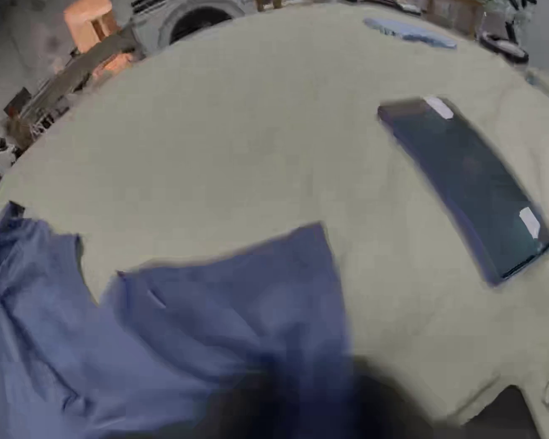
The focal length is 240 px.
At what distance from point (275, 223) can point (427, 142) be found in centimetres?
13.9

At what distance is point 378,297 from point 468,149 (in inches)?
6.07

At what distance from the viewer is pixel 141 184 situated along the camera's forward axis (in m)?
0.202

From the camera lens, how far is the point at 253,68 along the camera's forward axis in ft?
0.944

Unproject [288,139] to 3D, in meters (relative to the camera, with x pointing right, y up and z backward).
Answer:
(0.010, 0.065, -0.187)

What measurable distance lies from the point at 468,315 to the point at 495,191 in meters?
0.101

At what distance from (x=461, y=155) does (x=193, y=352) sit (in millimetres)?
261

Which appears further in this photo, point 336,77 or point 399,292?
point 336,77

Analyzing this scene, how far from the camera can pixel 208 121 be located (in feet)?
0.751

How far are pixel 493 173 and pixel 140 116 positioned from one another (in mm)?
410

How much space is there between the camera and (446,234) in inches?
4.70

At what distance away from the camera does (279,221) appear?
0.147 meters

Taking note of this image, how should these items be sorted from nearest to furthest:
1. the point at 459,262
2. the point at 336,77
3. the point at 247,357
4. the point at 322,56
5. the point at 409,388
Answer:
the point at 409,388 → the point at 459,262 → the point at 247,357 → the point at 336,77 → the point at 322,56

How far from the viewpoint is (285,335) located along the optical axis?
0.148 m

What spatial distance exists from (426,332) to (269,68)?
0.328 m

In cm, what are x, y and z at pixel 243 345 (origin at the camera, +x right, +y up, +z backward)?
(-2.4, -8.8, -15.2)

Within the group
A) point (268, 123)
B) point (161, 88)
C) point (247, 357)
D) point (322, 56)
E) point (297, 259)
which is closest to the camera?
point (247, 357)

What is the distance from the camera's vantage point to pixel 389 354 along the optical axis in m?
0.094

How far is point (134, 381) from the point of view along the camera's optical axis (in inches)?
5.87

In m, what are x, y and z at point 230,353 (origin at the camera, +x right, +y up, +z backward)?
(-0.035, -0.094, -0.150)

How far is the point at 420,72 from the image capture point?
231mm

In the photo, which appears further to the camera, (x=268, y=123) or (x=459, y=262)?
(x=268, y=123)

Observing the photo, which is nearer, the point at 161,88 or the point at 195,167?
the point at 195,167
